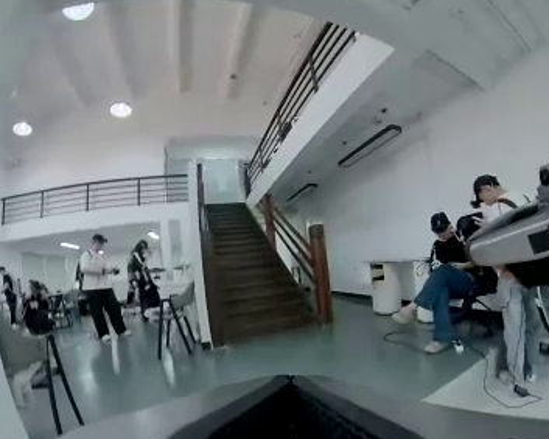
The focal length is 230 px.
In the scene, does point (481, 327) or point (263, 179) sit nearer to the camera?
point (481, 327)

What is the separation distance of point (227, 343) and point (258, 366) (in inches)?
30.44

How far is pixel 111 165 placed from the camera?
5868 millimetres

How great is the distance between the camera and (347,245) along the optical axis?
4334 millimetres

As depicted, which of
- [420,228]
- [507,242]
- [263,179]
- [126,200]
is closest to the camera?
[507,242]

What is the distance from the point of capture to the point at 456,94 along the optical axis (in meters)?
2.150

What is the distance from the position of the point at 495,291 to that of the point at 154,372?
10.503ft

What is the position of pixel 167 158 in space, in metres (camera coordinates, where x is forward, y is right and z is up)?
(6.776, -3.176, 1.882)

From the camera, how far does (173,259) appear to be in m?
5.846

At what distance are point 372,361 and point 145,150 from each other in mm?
7265

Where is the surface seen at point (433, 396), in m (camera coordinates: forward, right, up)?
(0.911, 0.896, -0.972)

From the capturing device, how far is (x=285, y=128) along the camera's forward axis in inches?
160.49

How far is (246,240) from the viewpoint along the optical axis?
15.210 feet

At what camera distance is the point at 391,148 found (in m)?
3.214

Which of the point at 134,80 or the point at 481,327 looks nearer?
the point at 481,327

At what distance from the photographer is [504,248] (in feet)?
0.479

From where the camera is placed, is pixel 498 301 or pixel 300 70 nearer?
pixel 498 301

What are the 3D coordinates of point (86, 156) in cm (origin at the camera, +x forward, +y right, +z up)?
(563.3, -515.9, 189.9)

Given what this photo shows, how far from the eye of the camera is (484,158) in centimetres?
193.0

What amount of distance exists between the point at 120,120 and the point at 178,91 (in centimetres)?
183.7

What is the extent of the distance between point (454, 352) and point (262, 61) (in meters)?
6.749

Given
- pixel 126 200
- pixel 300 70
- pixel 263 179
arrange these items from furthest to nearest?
pixel 126 200 > pixel 263 179 > pixel 300 70

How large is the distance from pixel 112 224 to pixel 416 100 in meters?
6.665
